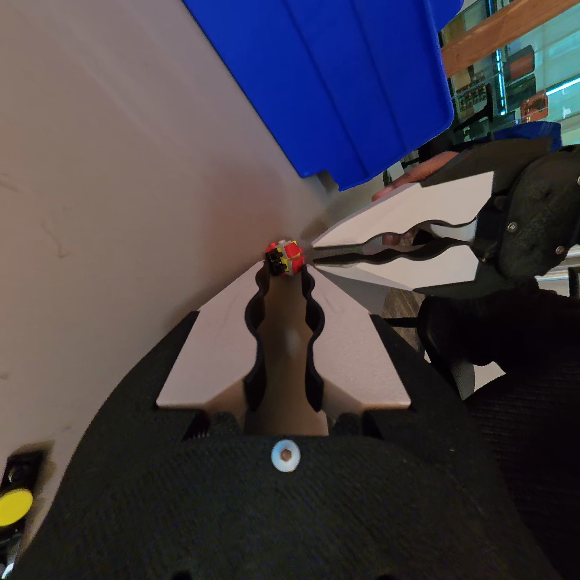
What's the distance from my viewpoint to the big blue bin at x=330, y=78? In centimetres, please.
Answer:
12.8 centimetres
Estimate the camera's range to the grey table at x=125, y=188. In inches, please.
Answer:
4.1 inches
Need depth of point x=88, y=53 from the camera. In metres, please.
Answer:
0.098 metres
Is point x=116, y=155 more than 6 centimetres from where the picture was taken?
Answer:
yep
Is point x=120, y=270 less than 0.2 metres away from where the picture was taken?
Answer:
yep
